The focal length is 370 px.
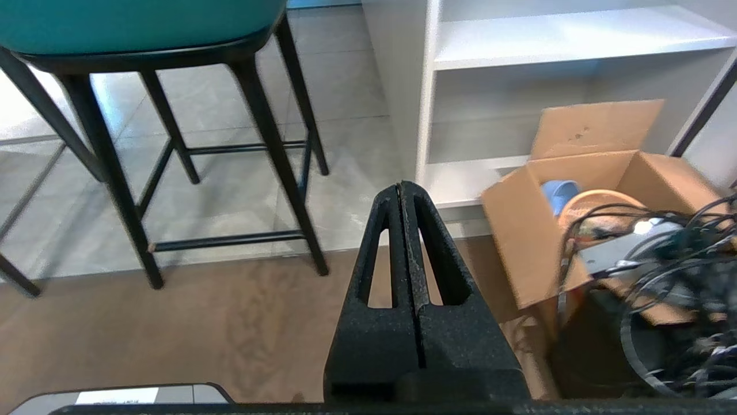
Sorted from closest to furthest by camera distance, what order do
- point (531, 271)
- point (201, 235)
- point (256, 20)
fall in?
point (256, 20) → point (531, 271) → point (201, 235)

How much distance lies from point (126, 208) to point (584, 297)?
876mm

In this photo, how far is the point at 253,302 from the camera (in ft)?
2.842

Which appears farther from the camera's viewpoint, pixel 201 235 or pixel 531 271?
pixel 201 235

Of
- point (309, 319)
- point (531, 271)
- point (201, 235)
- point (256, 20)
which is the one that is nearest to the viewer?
point (256, 20)

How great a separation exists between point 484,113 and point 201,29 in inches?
34.61

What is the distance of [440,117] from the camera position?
1.144 m

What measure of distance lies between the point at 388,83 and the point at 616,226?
77.2 cm

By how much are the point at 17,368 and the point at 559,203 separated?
48.10 inches

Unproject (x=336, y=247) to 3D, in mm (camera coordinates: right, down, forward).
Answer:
(-96, 108, 972)

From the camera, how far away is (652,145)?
2.930ft

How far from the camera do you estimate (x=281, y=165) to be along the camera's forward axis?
71.0 cm

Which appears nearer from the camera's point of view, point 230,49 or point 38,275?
point 230,49

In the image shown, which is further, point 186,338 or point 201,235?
point 201,235

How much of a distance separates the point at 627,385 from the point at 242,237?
73.9 cm

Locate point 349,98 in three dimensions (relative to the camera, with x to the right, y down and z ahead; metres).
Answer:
(-0.096, -0.441, 1.517)

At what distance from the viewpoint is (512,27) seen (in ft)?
2.410

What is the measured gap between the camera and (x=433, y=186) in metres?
0.931

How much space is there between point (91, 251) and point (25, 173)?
0.543 metres

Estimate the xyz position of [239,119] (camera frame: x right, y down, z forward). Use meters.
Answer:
(-0.522, -0.340, 1.443)

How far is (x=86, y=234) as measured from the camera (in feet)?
3.399

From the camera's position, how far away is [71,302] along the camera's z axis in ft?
2.891

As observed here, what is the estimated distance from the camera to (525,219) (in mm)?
750
